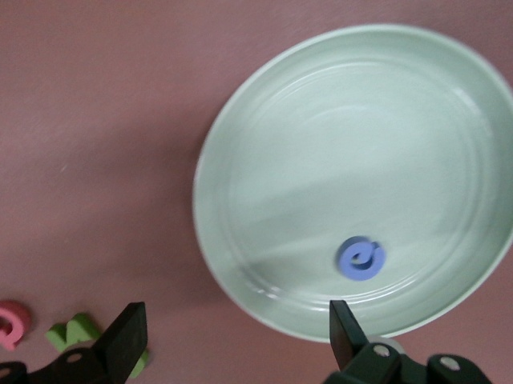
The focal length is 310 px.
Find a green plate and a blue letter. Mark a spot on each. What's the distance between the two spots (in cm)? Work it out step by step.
Green plate: pixel (264, 184), depth ~ 19.9 cm
Blue letter: pixel (360, 257), depth ~ 21.2 cm
Gap in the image plane ~ 8.2 cm
Depth gap = 21.2 - 19.9 = 1.3 cm
Straight-line distance = sqrt(gap in the image plane**2 + depth gap**2) = sqrt(8.2**2 + 1.3**2) = 8.3 cm
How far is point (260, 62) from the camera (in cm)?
18.2
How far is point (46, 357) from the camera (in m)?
0.246
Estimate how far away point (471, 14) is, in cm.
17.5
